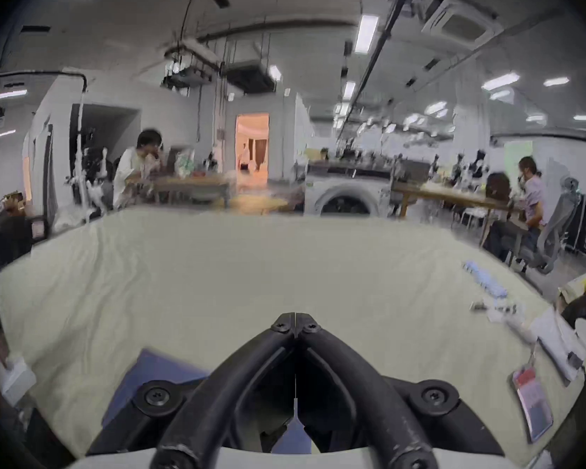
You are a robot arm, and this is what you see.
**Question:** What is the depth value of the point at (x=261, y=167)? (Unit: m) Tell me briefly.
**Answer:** Looks like 6.27m.

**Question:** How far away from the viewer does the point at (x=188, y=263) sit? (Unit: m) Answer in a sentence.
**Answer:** It's 0.49m away.

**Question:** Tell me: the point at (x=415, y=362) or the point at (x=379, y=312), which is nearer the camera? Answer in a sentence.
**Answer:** The point at (x=415, y=362) is nearer the lens.

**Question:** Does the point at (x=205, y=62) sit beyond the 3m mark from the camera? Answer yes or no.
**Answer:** yes

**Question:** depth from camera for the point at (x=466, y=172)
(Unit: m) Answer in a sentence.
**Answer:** I'd say 3.24m.

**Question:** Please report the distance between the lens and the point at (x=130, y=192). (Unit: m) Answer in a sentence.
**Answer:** That's 1.35m.

